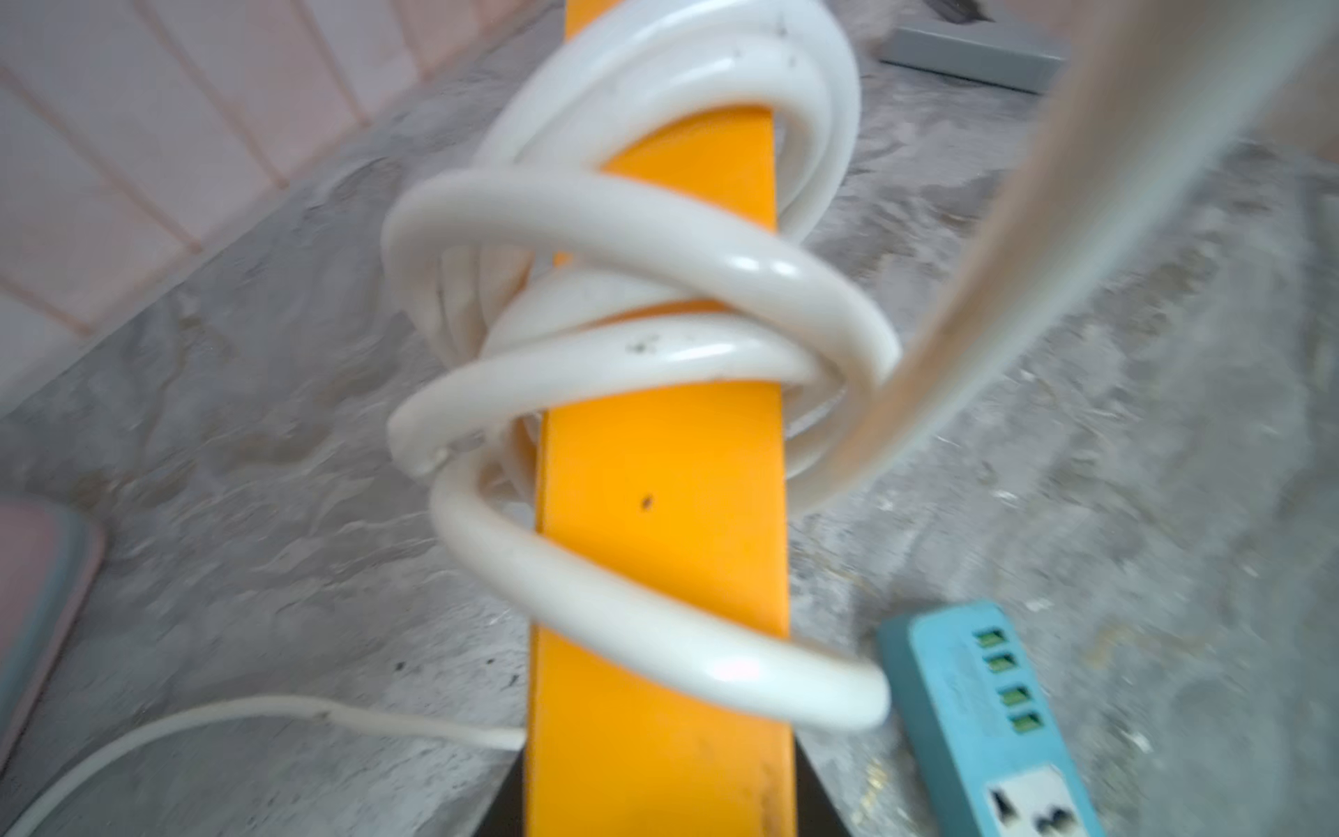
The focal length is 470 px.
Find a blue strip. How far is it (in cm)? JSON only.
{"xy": [987, 718], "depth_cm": 19.4}
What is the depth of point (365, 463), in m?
0.25
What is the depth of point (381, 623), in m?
0.22
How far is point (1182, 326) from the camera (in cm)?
30.9
